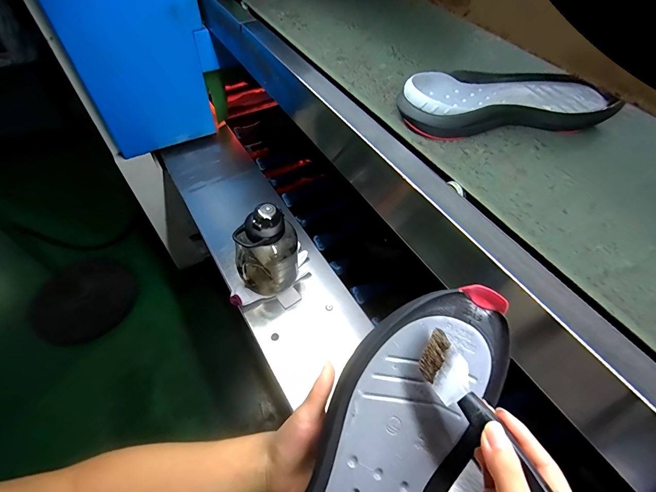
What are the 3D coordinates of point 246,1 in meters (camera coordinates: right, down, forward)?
(-0.173, -0.521, 0.707)

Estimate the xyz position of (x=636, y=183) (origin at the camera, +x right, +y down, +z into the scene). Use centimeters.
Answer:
(41.8, -8.4, 44.9)

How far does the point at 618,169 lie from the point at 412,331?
1.350 ft

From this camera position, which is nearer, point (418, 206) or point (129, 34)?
point (418, 206)

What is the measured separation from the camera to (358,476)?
0.273 metres

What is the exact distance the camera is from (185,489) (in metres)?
0.288

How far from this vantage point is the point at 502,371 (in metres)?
0.289

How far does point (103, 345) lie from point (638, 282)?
61.82 inches

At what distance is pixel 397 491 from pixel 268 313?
51.9 centimetres

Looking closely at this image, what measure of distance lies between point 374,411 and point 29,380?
56.63 inches

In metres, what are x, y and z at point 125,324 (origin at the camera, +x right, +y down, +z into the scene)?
(-0.822, 0.321, 1.345)

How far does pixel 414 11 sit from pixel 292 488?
82.6 centimetres

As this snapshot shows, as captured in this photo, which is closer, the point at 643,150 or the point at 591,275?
the point at 591,275

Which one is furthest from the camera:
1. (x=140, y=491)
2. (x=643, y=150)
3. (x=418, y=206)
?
(x=418, y=206)

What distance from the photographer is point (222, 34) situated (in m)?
0.820

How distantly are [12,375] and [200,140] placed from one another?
104.6 centimetres

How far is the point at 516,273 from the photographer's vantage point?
0.332 meters

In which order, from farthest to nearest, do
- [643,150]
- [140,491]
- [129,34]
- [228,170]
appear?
[228,170] > [129,34] > [643,150] > [140,491]

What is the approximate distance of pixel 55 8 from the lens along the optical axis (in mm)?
679

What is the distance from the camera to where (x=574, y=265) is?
348 millimetres

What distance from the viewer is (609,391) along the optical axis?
1.969 ft

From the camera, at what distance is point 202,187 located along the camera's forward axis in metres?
0.947

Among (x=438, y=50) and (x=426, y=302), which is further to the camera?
(x=438, y=50)
